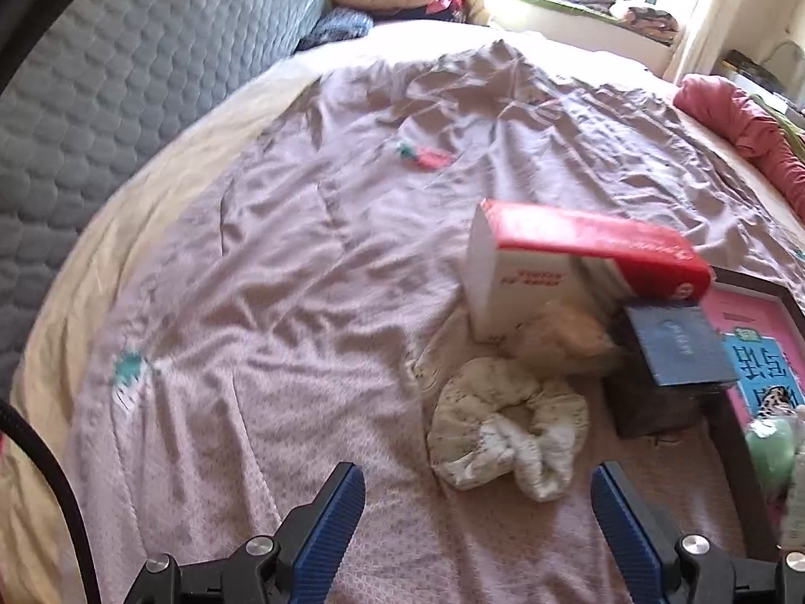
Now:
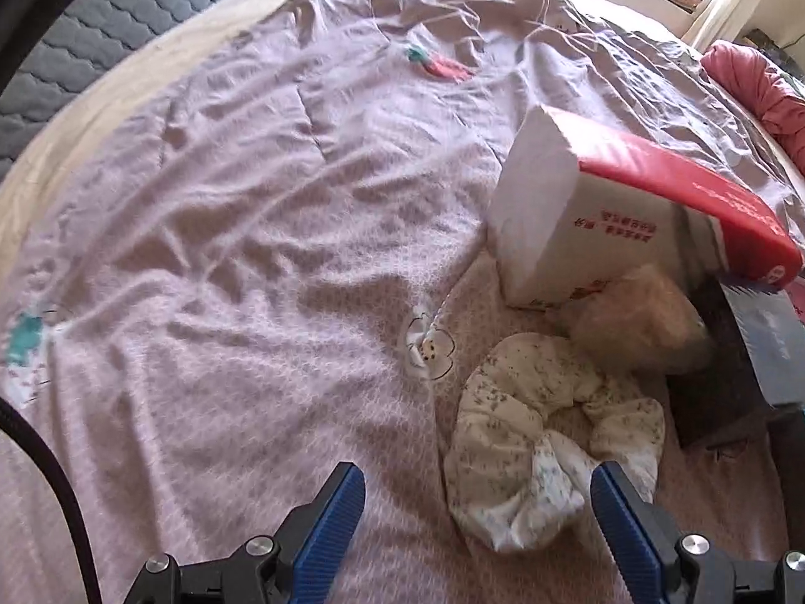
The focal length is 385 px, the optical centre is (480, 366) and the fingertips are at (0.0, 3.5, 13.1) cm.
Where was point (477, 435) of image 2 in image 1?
[446, 417]
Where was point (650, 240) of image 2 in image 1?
[560, 283]
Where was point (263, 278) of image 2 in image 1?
[310, 331]
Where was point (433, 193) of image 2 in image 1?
[421, 269]
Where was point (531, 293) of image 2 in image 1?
[487, 332]
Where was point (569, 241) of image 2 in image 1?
[501, 294]
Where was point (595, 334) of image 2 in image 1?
[528, 354]
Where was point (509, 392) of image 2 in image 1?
[469, 392]
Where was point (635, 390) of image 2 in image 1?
[566, 390]
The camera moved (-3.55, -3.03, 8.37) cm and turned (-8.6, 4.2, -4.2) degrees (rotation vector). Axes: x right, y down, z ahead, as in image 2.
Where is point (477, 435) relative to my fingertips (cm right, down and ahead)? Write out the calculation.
In image 1: (446, 417)
Lens distortion: small
Corrected for the turn = (446, 417) rotated by (8.6, -4.2, 4.2) degrees = (416, 355)
Parallax in y = 355 - 435 = -80 px
Pixels from centre = 355 - 366 = -11 px
Depth = (focal length × move down - pixels from centre × move ahead) / parallax = (385 × (-3.03) - (-11) × 8.37) / (-80) = (-1166.55 - (-92.07)) / (-80) = -1074.48 / (-80) = 13.4 cm
Right of the camera = (x - centre x) × depth / focal length = (477 - 480) × 13.4 / 385 = -0.1 cm
Down from the camera = (y - centre y) × depth / focal length = (435 - 366) × 13.4 / 385 = 2.4 cm
Offset = (right, down, depth) - fingertips = (-0.1, 2.4, 13.4) - (0.0, 3.5, 13.1) = (-0.1, -1.1, 0.3) cm
If I closed now, would that point be between the fingertips? maybe
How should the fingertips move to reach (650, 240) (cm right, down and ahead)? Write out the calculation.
In image 1: (560, 283)
Lens distortion: too large to triangulate
Depth ≈ 14.8 cm
Right of the camera ≈ 7.3 cm
Down from the camera ≈ -5.4 cm
Offset = (right, down, depth) - fingertips = (7.3, -5.4, 14.8) - (0.0, 3.5, 13.1) = (7.3, -8.9, 1.7) cm
If I closed now, would that point be between the fingertips? no
